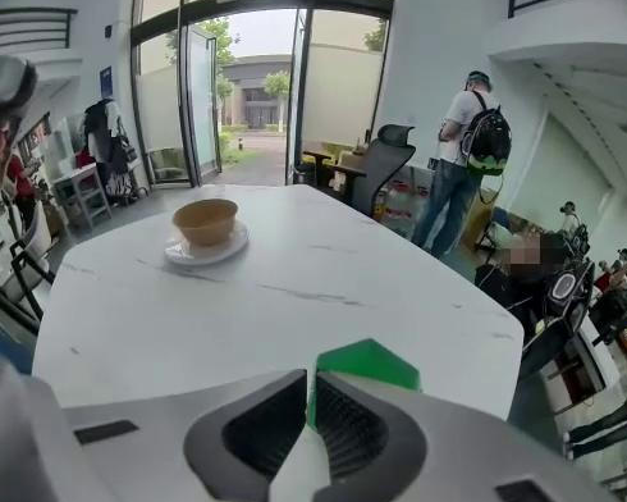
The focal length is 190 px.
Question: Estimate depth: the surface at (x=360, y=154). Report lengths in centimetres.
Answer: Roughly 197.5 cm from the viewpoint.

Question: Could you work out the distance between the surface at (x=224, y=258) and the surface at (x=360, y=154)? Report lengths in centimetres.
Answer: About 208.3 cm.

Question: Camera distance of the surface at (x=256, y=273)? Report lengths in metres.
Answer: Around 0.278 m.

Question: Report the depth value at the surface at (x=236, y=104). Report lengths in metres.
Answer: 2.490 m from the camera.

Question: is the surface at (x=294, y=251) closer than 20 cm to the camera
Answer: no

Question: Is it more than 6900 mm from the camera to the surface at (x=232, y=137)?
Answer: no

